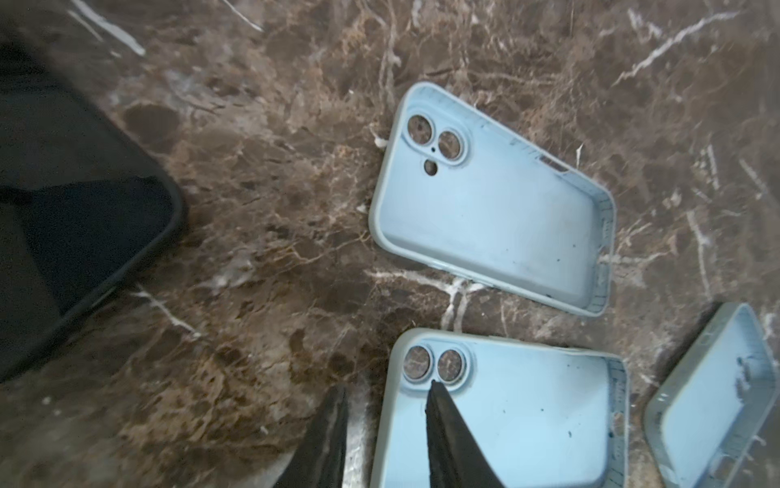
**Viewed in portrait after a clockwise quarter-turn, does the black phone lie toward the top or bottom?**
top

**If the robot turns its camera a little to the right, does the black phone move toward the middle of the view?**
no

**Is the phone case at pixel (508, 219) closer to the image's right edge than to its left edge?**
yes

